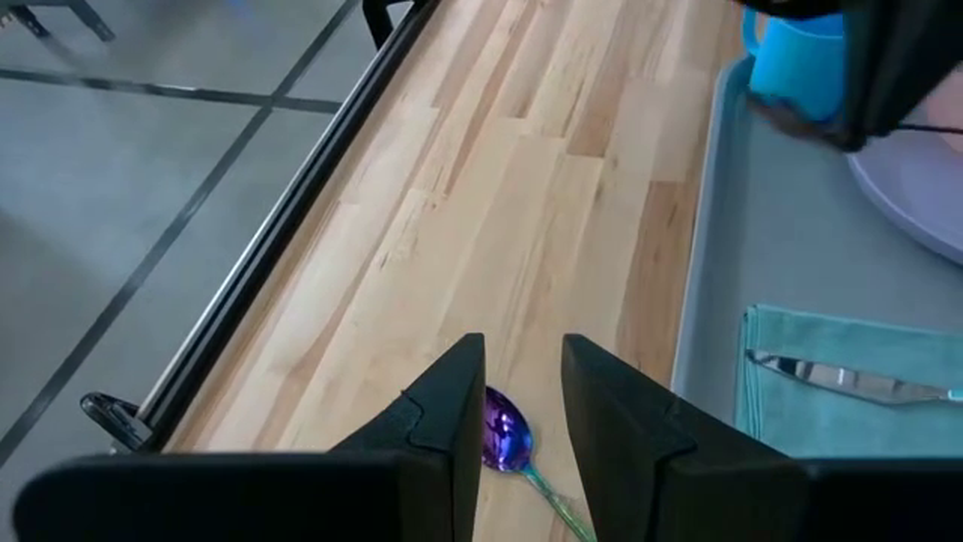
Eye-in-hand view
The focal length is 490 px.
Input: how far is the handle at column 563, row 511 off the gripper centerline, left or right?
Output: right: 0.039 meters
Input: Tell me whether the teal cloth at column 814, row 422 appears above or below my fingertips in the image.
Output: below
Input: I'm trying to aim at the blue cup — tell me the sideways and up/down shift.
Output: right: 0.235 meters, up: 0.091 meters
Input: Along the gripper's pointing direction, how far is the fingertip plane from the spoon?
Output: 0.167 meters
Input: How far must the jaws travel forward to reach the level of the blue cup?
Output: 0.316 meters
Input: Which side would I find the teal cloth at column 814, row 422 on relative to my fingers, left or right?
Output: right
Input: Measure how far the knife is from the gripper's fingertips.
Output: 0.309 meters
